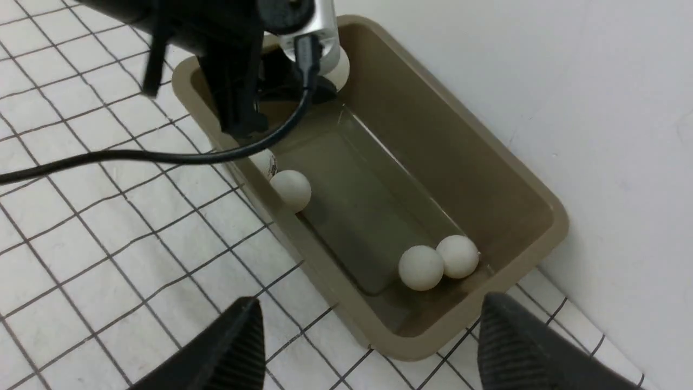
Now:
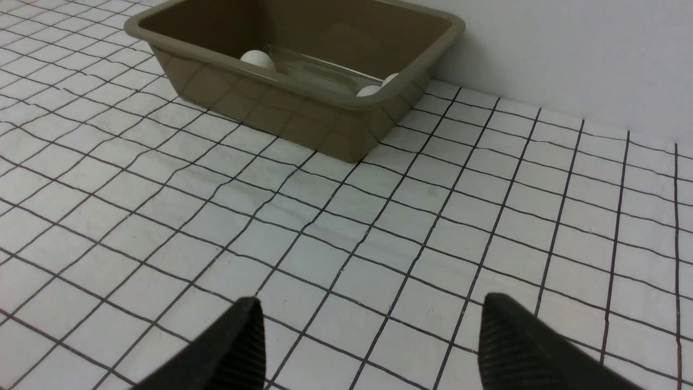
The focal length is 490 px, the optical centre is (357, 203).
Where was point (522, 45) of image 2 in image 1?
[620, 274]
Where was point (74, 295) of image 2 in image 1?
out of view
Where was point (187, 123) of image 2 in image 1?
[207, 200]
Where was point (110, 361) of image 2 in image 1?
out of view
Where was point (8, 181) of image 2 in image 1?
out of view
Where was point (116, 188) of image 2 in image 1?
[91, 284]
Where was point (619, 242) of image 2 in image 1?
out of view
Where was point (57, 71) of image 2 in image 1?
[92, 52]
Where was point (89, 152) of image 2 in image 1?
[81, 211]
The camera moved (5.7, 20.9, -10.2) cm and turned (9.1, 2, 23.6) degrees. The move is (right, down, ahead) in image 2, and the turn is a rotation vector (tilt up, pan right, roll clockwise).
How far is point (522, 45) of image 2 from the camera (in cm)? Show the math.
Same point in image 1: (620, 274)
Lens distortion: small
Corrected for the turn = (620, 274) rotated by (-9.1, -2, -23.6) degrees = (625, 242)
Disparity in y = 242 − 45 = 197 px
Pixels from centre = 242 − 203 = 39 px
Depth = (focal length × move down − pixels from centre × move ahead) ÷ disparity = (490 × 20.9 − 39 × (-10.2)) ÷ 197 = (10241 − (-397.8)) ÷ 197 = 10638.8 ÷ 197 = 54.0 cm
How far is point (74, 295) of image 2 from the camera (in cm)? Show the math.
Same point in image 1: out of view, so can't triangulate
Depth ≈ 36.1 cm
